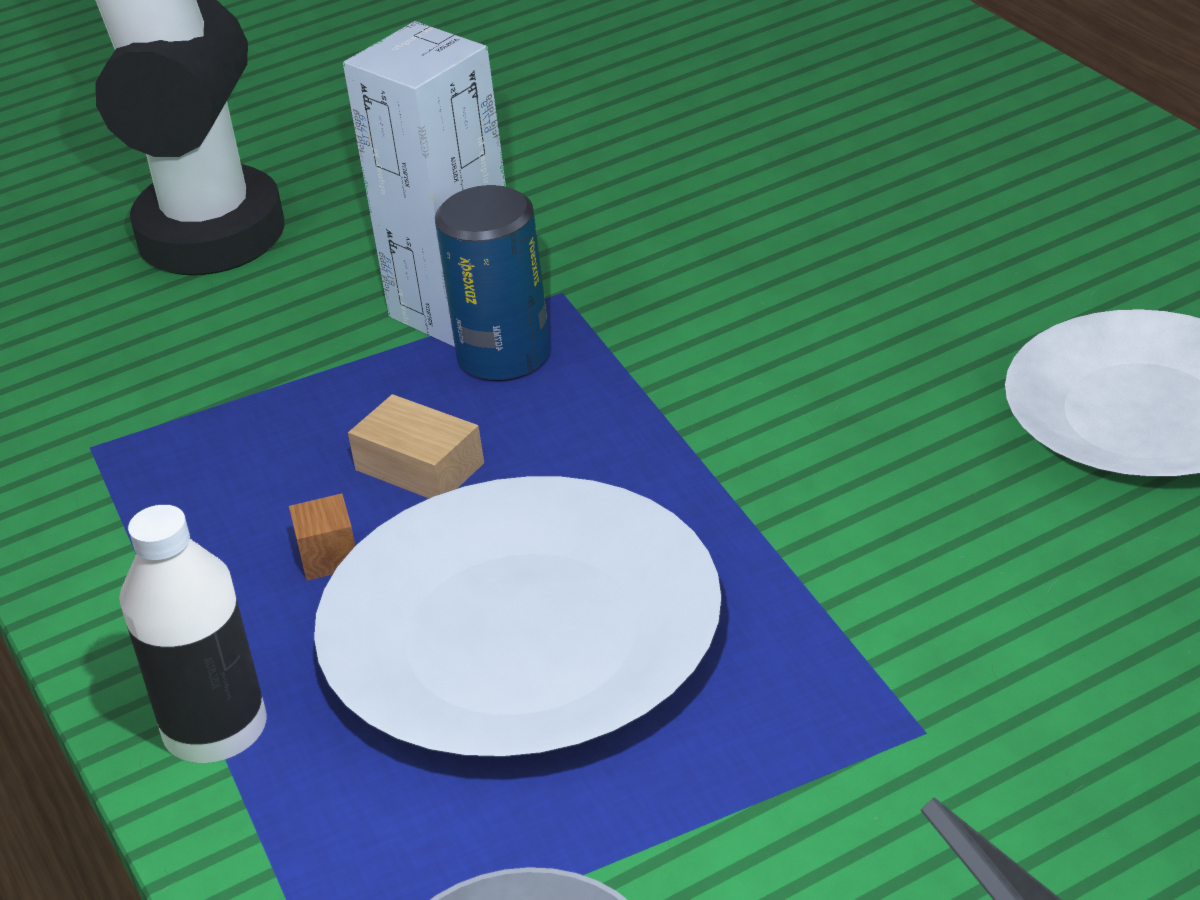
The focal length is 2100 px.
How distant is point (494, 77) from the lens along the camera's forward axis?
70.55 inches

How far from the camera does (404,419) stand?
1.37 meters

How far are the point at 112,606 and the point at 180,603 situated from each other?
196 mm

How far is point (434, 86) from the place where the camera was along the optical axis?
1368 millimetres

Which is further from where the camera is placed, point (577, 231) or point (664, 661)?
point (577, 231)

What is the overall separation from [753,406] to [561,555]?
19.1 cm

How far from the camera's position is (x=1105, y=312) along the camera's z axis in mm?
1414

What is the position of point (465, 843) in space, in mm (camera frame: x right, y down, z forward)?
(-72, 210, 1123)

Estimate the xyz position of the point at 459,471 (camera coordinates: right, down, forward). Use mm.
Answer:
(-91, 14, 1356)

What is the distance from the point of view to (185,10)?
4.905ft

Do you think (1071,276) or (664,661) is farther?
(1071,276)

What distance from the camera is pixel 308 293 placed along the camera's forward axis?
1.55 metres

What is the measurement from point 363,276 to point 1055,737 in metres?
0.66

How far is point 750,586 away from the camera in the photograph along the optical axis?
126.2cm

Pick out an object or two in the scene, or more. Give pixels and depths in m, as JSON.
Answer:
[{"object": "can", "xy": [493, 282], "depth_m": 1.392}, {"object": "plate", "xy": [517, 616], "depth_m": 1.253}]

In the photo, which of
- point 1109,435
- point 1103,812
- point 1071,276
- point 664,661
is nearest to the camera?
point 1103,812

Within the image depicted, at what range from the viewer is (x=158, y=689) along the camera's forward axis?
115.7cm

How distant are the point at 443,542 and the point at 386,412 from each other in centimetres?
12.1
